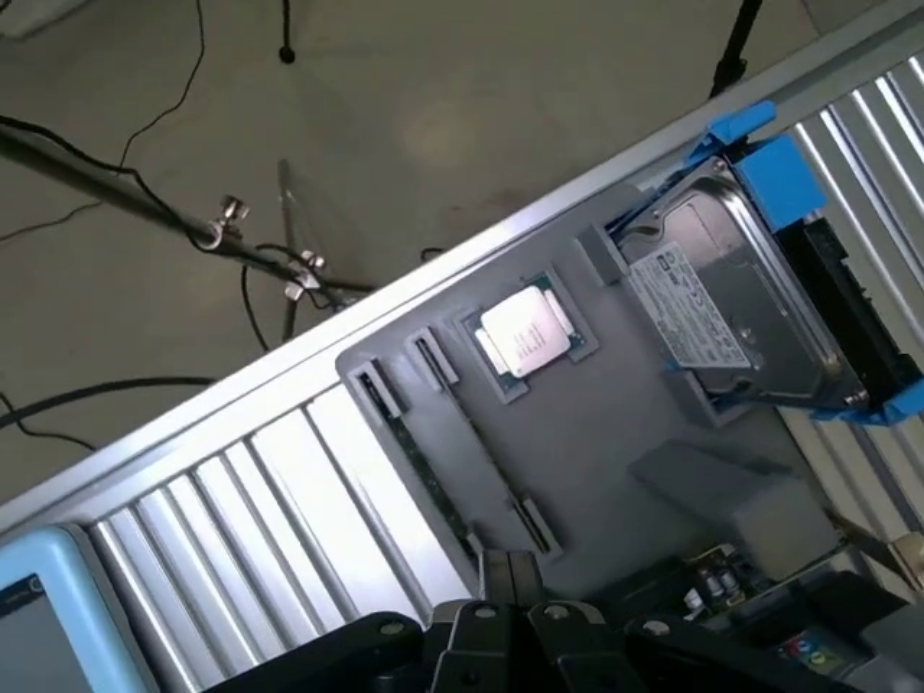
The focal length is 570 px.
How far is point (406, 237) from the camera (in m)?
1.192
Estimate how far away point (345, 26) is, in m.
1.202
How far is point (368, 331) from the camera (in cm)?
34.2
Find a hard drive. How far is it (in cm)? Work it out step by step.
Pixel: (726, 303)
Endpoints: (661, 197), (787, 403)
Size in pixels = sqrt((787 - 661)^2 + (403 - 197)^2) = 241 px
True size ≈ 9.8 cm
Depth = focal length * true size / size in pixels = 570 * 9.8 / 241 = 23.2 cm
